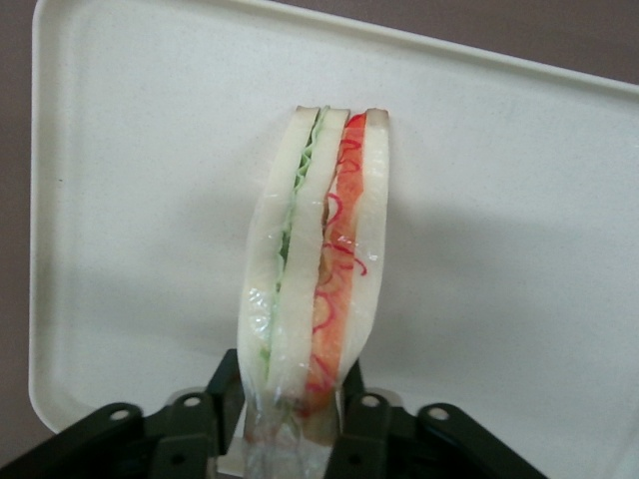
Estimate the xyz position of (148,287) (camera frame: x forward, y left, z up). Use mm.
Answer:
(221, 100, -25)

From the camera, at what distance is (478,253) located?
0.209m

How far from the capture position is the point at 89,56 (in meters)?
0.191

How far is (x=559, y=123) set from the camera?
0.190 metres

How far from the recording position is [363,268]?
0.138m

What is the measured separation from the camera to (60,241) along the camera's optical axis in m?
0.216

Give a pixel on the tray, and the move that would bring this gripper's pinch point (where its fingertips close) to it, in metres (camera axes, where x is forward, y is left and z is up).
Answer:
(131, 200), offset (0.045, 0.091, 0.077)

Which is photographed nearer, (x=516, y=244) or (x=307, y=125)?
(x=307, y=125)

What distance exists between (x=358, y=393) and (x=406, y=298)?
10.4 centimetres

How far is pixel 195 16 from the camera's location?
0.606 ft

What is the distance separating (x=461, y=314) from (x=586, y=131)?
113 mm

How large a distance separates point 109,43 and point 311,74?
100 millimetres

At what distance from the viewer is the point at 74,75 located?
7.62 inches

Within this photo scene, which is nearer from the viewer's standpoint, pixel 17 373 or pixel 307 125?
pixel 307 125

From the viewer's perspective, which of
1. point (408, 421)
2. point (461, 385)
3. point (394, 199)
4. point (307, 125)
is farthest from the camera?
point (461, 385)

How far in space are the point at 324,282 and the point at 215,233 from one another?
99 mm

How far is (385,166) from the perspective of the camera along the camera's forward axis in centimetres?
16.0

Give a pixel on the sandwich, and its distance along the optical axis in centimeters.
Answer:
[315, 270], 13.6 centimeters

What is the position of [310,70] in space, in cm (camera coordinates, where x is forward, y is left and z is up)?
(18.9, 0.6, 8.5)
